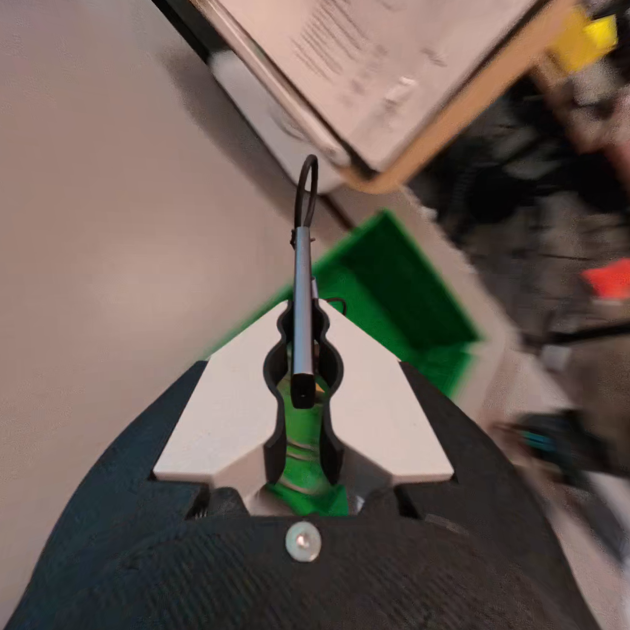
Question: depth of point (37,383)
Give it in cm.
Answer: approximately 24.4 cm

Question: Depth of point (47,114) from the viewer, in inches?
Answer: approximately 12.3 in

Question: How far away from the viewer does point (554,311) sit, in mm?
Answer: approximately 2248 mm

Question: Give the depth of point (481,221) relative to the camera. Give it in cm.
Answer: approximately 199.5 cm

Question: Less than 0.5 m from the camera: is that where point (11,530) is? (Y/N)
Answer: Y

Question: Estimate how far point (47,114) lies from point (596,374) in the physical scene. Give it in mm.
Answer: approximately 3171 mm

